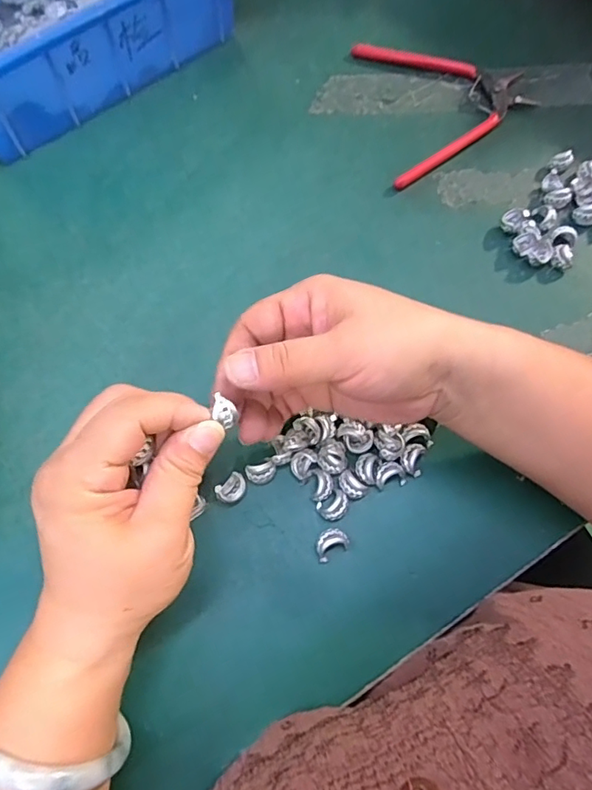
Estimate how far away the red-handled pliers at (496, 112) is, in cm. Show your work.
Edge pixels: (351, 48), (537, 105)
Physical span parallel to the image plane ≈ 15.1 cm
Apparent span = √((537 − 351)² + (105 − 48)²) = 195 px
Focal length ≈ 520 px
Depth = focal length × physical span ÷ apparent span = 520 × 15.1 ÷ 195 = 40.3 cm
